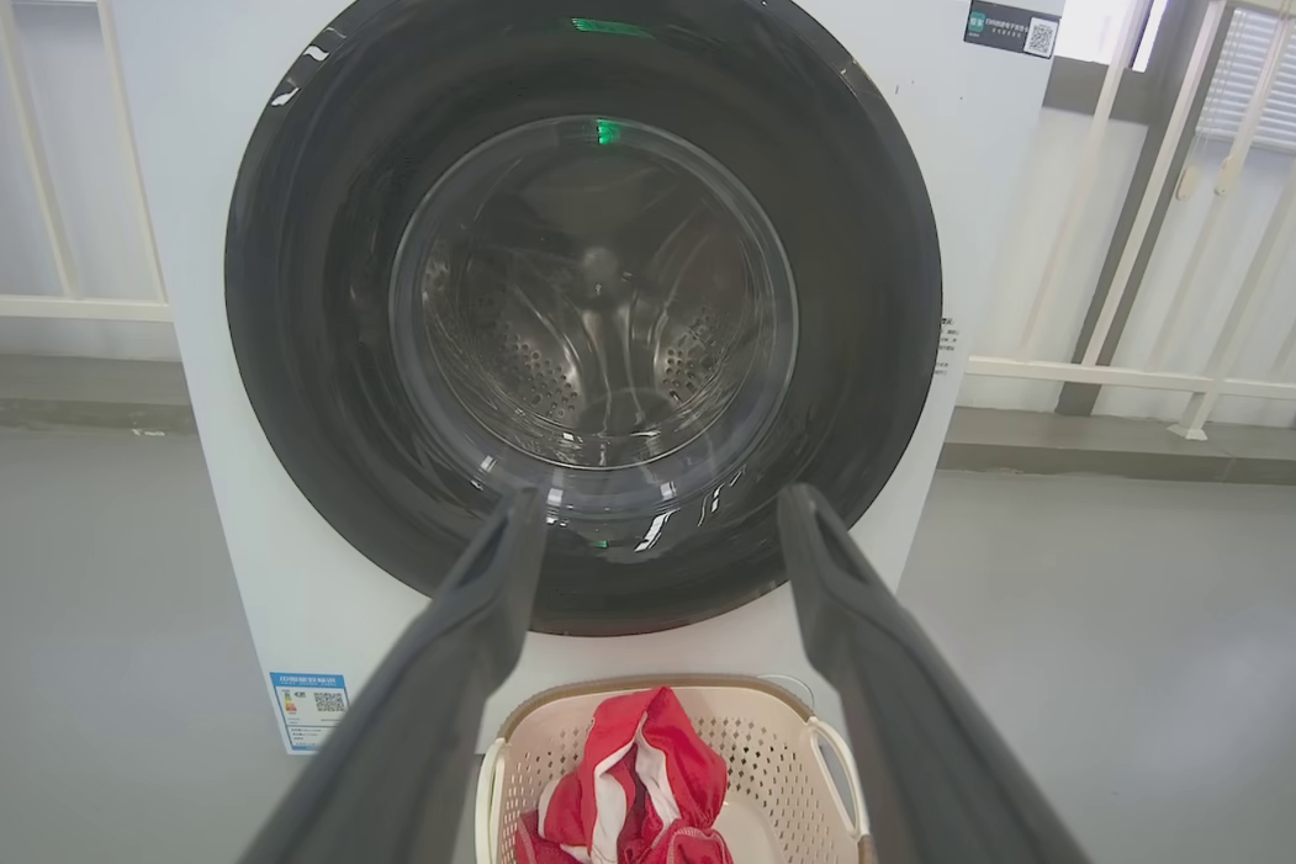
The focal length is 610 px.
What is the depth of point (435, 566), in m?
0.462
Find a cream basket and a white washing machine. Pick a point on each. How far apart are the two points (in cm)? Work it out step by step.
Cream basket: pixel (784, 822), depth ≈ 54.2 cm
White washing machine: pixel (576, 215), depth ≈ 42.7 cm
Gap in the image plane ≈ 54.2 cm
Depth gap = 54.2 - 42.7 = 11.5 cm
Distance = √(gap in the image plane² + depth gap²) = √(54.2² + 11.5²) = 55.4 cm
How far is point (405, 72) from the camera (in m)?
0.338
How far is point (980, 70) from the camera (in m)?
0.392
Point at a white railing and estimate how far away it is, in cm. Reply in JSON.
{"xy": [72, 305], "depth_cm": 117.4}
